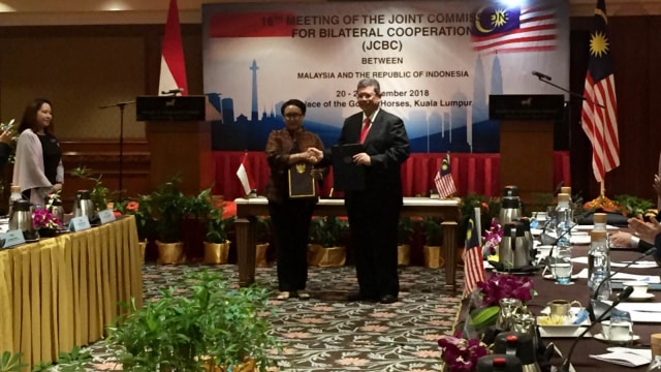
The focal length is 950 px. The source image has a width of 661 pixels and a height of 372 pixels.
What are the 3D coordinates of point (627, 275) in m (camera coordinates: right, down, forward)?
(1.10, 0.33, 3.49)

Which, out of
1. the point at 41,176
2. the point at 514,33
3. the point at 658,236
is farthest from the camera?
the point at 514,33

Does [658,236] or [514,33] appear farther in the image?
[514,33]

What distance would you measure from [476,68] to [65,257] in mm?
6458

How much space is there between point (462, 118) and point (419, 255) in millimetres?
2398

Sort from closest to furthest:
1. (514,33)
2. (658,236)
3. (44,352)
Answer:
1. (658,236)
2. (44,352)
3. (514,33)

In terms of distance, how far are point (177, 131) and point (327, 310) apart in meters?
2.88

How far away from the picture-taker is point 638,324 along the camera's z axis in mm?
2578

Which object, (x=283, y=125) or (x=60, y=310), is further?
(x=283, y=125)

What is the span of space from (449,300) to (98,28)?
7075 mm

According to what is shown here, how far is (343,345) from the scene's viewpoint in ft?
17.3

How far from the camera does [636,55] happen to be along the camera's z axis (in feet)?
35.9

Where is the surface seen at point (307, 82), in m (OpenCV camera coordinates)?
(-0.26, -1.16, 10.59)

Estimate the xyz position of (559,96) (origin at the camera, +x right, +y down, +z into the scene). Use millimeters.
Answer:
(1794, -701, 7414)

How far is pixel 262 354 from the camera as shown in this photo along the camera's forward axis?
2369 mm

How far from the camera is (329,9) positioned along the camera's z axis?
10523 millimetres

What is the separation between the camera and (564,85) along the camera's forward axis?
10016 mm

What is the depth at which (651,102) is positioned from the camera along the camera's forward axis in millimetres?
10961

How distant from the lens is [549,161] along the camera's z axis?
7.54 metres

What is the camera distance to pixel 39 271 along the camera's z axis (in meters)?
4.57

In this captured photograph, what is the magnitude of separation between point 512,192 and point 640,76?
6290 mm

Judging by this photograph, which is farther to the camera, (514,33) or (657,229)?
(514,33)

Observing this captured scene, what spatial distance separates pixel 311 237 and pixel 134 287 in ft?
9.05
